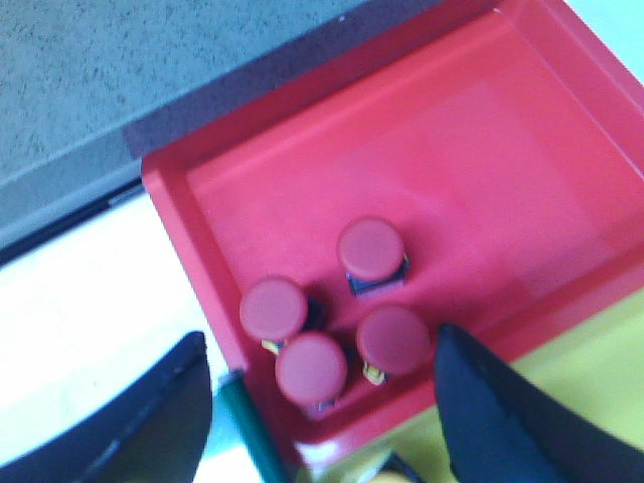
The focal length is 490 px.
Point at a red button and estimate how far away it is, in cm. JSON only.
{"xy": [392, 336], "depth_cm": 26.0}
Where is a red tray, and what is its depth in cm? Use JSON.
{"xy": [495, 141], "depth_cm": 36.6}
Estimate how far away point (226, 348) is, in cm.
31.6
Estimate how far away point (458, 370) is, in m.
0.097
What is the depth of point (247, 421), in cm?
26.7
